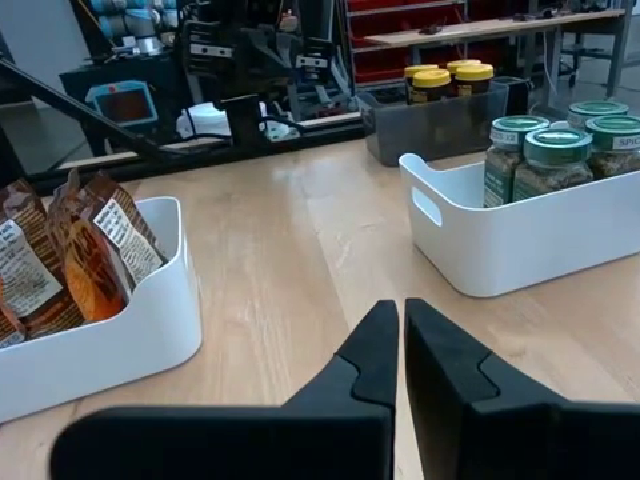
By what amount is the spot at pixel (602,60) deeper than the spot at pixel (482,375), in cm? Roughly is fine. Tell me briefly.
388cm.
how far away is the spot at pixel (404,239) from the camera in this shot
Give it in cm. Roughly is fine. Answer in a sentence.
That's 42cm.
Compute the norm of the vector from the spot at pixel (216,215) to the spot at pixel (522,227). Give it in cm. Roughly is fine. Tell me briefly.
Best guess: 37cm.
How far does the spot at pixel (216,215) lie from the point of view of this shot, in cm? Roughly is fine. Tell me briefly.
54cm from the camera.
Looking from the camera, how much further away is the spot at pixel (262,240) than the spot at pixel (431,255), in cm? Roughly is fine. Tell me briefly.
About 10cm further away.
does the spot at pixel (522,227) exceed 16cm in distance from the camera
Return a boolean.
True
